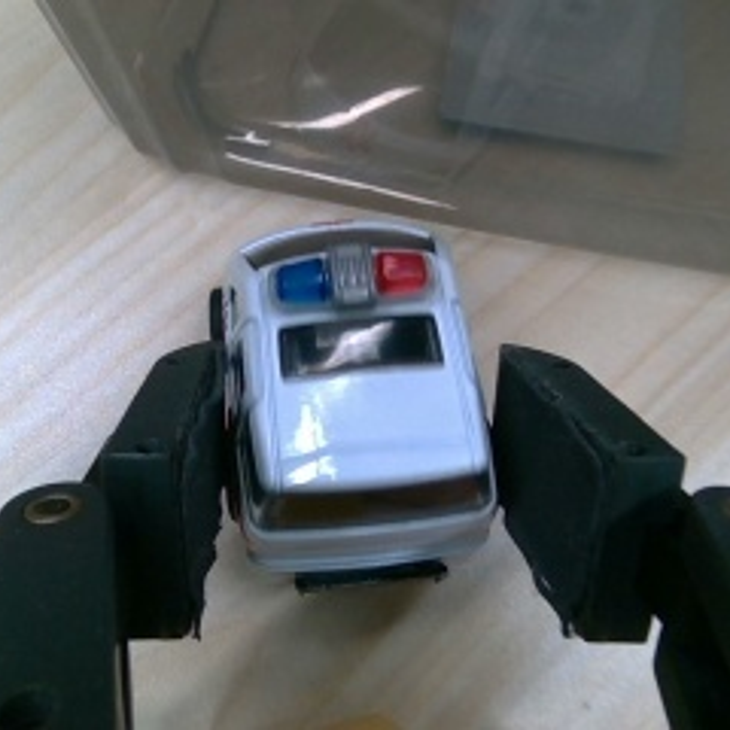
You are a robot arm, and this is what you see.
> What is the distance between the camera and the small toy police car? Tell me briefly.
I'd say 8.6cm.
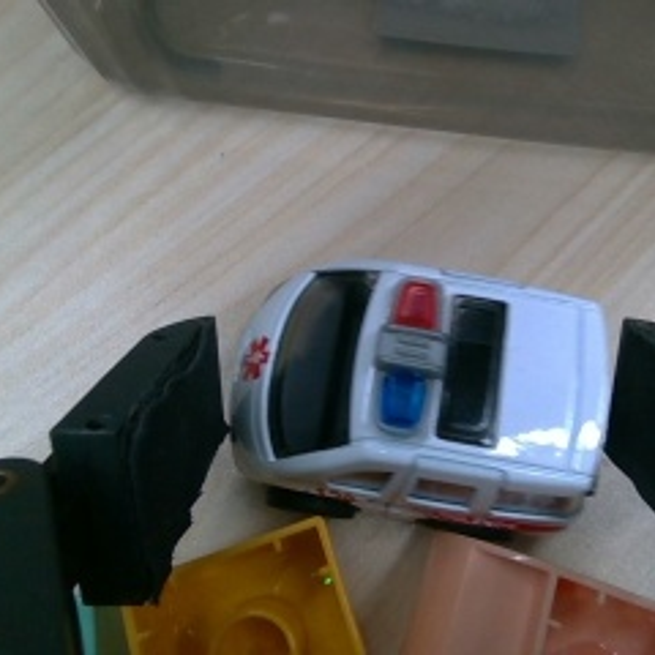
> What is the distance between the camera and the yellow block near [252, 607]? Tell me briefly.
I'd say 8.7cm.
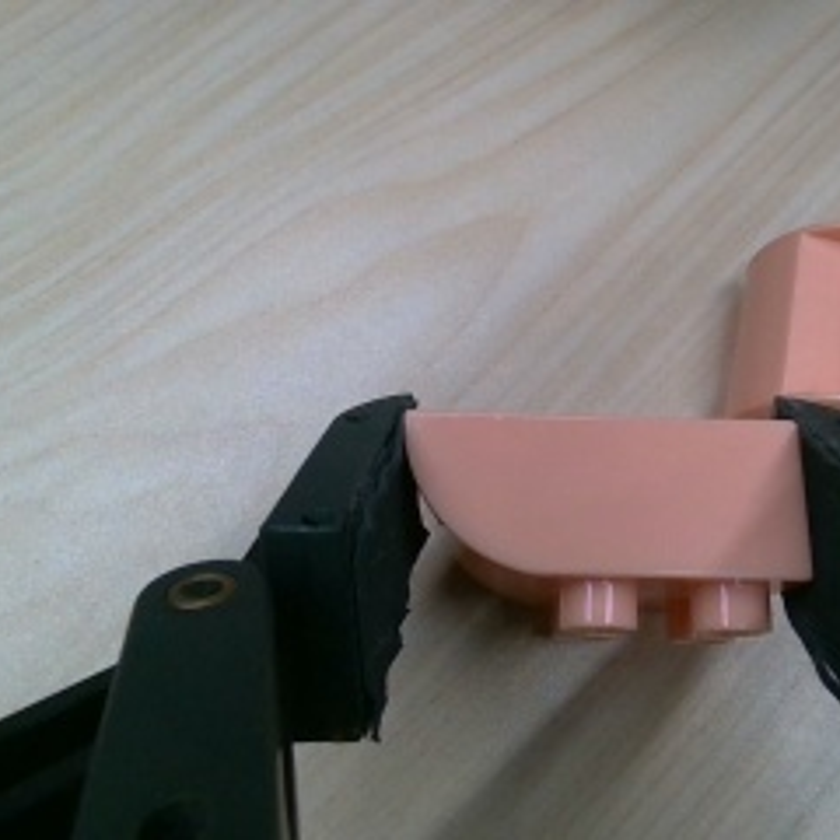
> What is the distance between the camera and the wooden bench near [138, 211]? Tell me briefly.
I'd say 13.9cm.
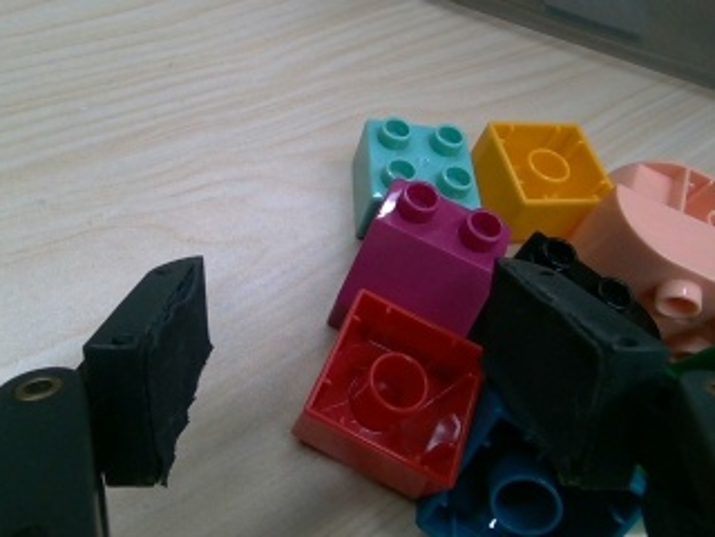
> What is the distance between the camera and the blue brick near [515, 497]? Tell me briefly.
I'd say 10.0cm.
